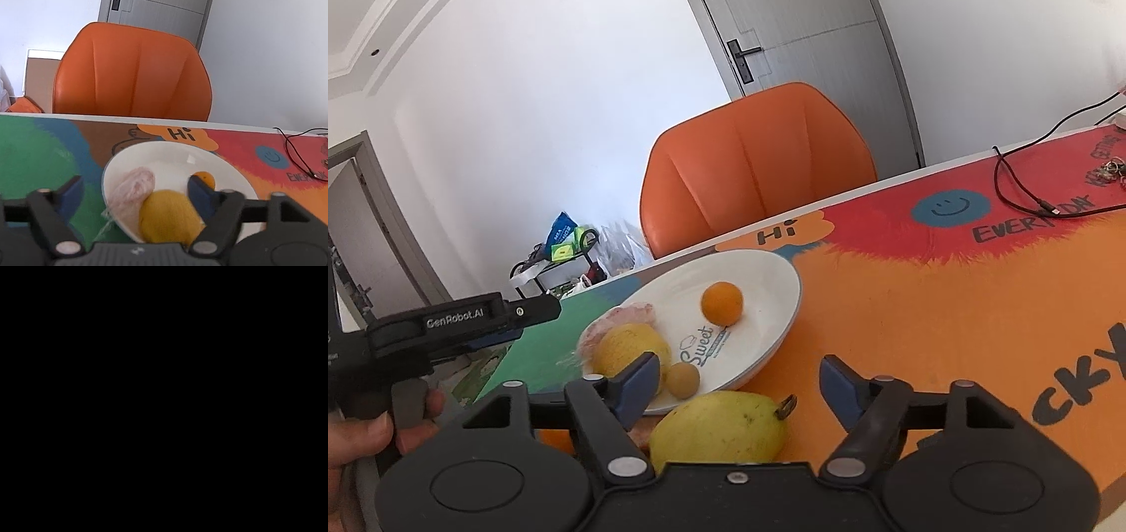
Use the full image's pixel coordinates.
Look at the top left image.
> Distance of the orange chair at column 133, row 78 from the lens? Answer in centimetres.
70.2 cm
> depth of the pear at column 168, row 218
Answer in centimetres.
19.9 cm
> How much distance separates the camera from the wrapped fruit at column 135, row 191? Answer in centimetres.
21.5 cm
> Compute the depth of the surface at column 8, row 108 in camera coordinates. Answer in centimetres.
139.6 cm
> What's the depth to the surface at column 155, row 216? Answer in centimetres.
20.4 cm
